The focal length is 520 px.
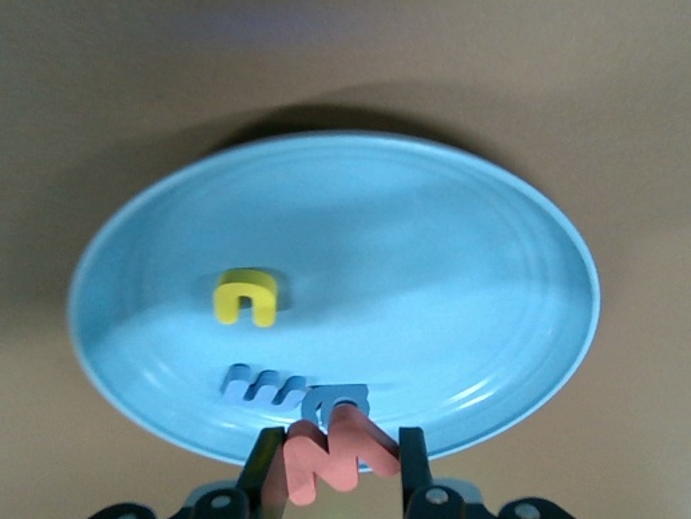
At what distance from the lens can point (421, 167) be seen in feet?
0.55

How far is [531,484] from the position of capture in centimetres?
35.1

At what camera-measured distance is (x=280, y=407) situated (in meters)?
0.25

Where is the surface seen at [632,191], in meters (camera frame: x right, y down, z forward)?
(0.105, -0.025, 0.182)

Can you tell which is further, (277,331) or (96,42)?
(277,331)

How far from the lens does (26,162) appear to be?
0.17 m

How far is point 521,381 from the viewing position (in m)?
0.23

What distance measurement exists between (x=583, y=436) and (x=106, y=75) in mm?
309

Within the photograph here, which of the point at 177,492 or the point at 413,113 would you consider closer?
the point at 413,113

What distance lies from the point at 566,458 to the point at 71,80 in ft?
1.10

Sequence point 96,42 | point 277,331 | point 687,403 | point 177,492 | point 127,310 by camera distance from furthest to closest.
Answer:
point 177,492 → point 687,403 → point 277,331 → point 127,310 → point 96,42

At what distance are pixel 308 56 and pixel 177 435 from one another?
0.18m

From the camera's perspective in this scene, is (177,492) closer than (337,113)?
No

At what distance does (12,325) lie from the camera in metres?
0.22

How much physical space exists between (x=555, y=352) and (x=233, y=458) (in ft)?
0.53

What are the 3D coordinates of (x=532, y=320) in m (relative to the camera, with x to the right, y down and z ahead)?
(0.079, 0.026, 0.213)

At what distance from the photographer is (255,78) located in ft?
0.50

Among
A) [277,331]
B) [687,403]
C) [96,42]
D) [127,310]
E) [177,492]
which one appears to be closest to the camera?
[96,42]

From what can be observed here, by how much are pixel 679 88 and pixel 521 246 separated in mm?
71

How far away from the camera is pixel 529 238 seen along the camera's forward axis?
18.5 cm

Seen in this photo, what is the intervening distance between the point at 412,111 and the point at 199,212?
0.256 feet

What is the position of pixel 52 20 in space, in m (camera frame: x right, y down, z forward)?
(-0.077, -0.063, 0.140)

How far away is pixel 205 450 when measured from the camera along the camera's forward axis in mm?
248
